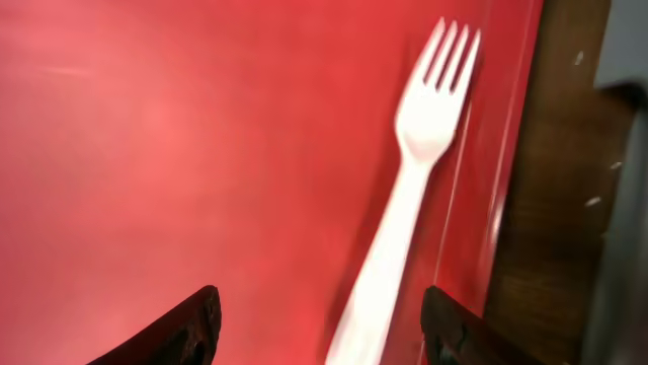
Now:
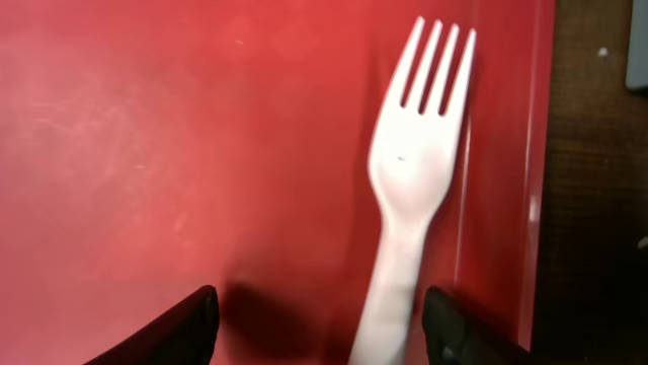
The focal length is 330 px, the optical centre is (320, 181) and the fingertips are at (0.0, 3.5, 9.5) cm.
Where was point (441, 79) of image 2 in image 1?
[453, 65]
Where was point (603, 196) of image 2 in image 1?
[565, 165]
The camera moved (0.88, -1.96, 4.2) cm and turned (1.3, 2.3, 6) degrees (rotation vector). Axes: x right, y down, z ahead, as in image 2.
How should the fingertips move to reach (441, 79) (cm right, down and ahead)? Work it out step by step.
Same point in image 1: (453, 65)
Lens distortion: small
With the camera's turn undone = (453, 65) rotated by (-1.3, -2.3, -6) degrees = (425, 63)
Parallax in x = 425 - 441 = -16 px
Pixels from centre = 425 - 320 = 105 px
Depth = (focal length * move right - pixels from centre * move ahead) / parallax = (330 * 0.88 - 105 * 4.2) / (-16) = (290.4 - 441) / (-16) = -150.6 / (-16) = 9.4 cm
Right of the camera = (x - centre x) * depth / focal length = (441 - 320) * 9.4 / 330 = 3.4 cm
Down from the camera = (y - centre y) * depth / focal length = (79 - 181) * 9.4 / 330 = -2.9 cm
Offset = (right, down, depth) - fingertips = (3.4, -2.9, 9.4) - (0.0, 3.5, 9.5) = (3.4, -6.4, -0.1) cm
Between the fingers? no
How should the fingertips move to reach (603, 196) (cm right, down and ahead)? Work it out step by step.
Same point in image 1: (565, 165)
Lens distortion: small
With the camera's turn undone = (565, 165) rotated by (-1.3, -2.3, -6) degrees = (542, 149)
Parallax in x = 542 - 603 = -61 px
Pixels from centre = 542 - 320 = 222 px
Depth = (focal length * move right - pixels from centre * move ahead) / parallax = (330 * 0.88 - 222 * 4.2) / (-61) = (290.4 - 932.4) / (-61) = -642 / (-61) = 10.5 cm
Right of the camera ~ 9.2 cm
Down from the camera ~ 0.5 cm
Offset = (right, down, depth) - fingertips = (9.2, 0.5, 10.5) - (0.0, 3.5, 9.5) = (9.2, -3.0, 1.0) cm
Between the fingers? no
